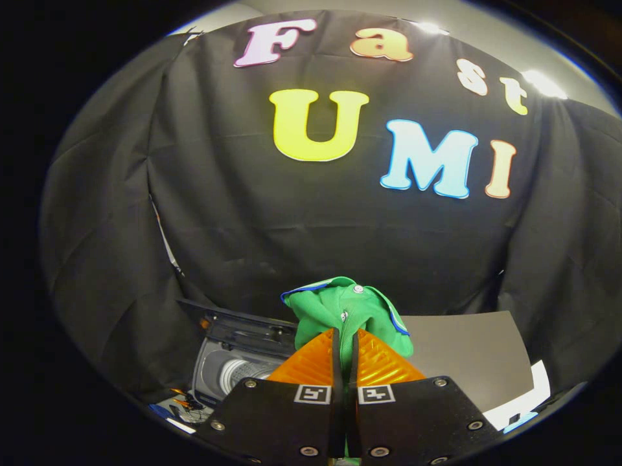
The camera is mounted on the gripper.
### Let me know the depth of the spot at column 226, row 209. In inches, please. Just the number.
29.4

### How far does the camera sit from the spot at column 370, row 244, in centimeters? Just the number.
84.1

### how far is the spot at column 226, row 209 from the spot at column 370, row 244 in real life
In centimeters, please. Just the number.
59.1

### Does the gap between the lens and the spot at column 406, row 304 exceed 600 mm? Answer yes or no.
Yes

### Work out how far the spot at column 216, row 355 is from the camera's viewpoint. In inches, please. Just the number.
19.1

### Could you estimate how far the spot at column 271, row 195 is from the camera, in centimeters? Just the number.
75.2

